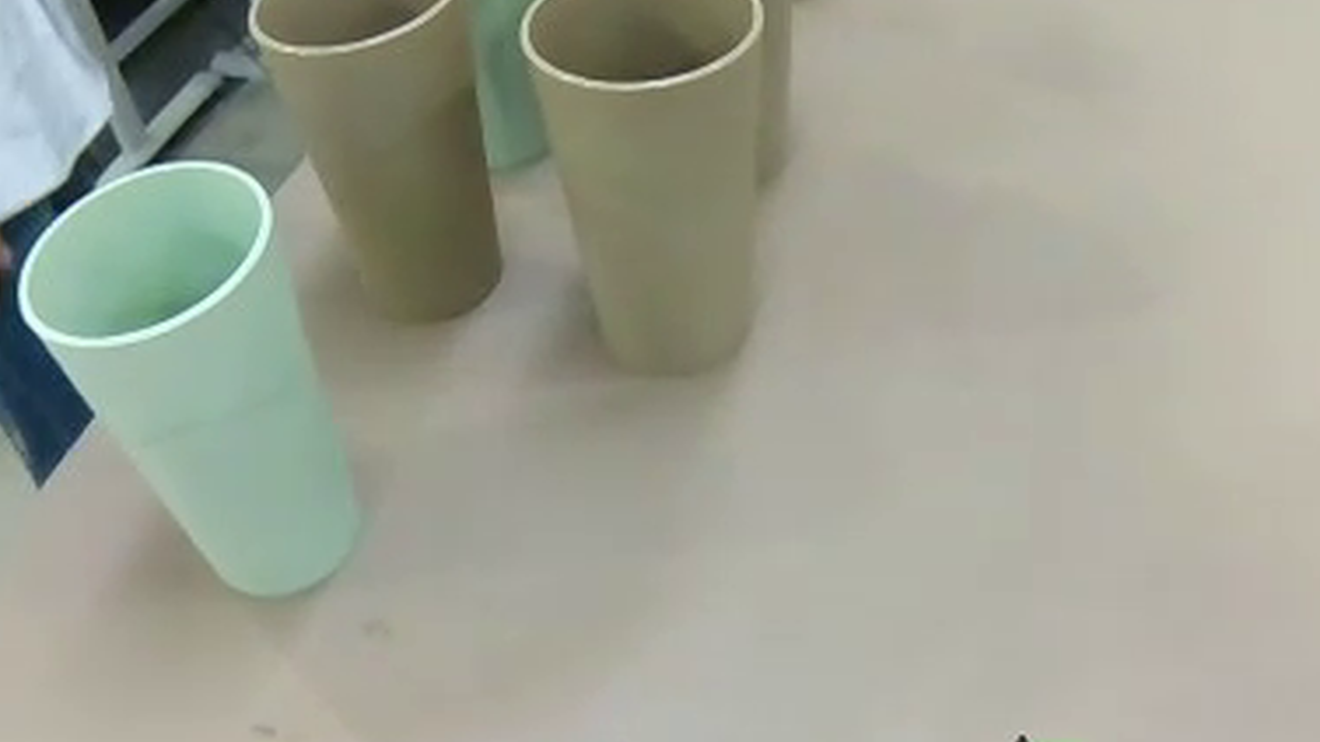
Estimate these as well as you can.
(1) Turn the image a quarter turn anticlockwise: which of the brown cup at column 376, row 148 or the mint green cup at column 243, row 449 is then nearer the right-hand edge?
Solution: the mint green cup
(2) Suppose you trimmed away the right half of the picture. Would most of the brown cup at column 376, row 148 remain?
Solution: yes
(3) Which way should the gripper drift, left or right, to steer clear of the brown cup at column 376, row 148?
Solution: right
